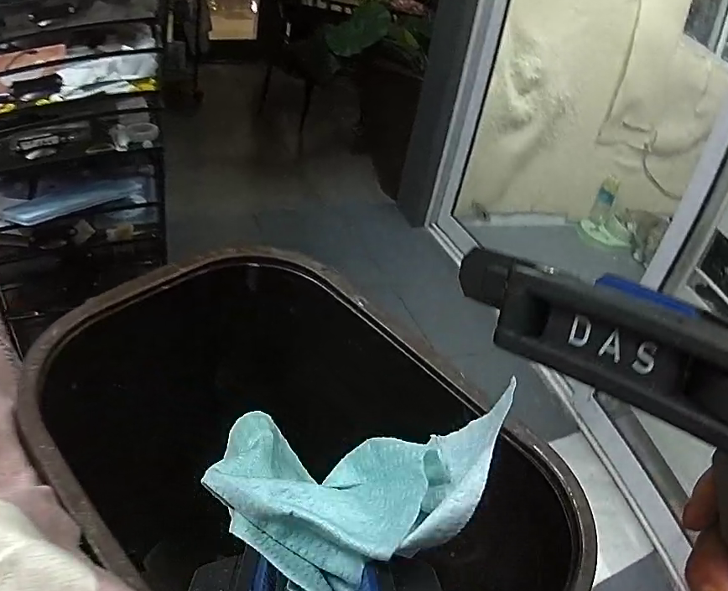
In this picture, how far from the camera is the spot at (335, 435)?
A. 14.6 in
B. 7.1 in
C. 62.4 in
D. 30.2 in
A
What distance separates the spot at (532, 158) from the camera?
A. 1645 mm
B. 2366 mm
A
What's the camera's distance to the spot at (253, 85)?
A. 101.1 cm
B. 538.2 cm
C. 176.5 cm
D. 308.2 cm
D
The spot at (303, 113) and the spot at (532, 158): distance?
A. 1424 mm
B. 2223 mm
A
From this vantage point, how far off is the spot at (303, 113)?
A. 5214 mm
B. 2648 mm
B
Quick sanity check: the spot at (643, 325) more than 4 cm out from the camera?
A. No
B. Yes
B
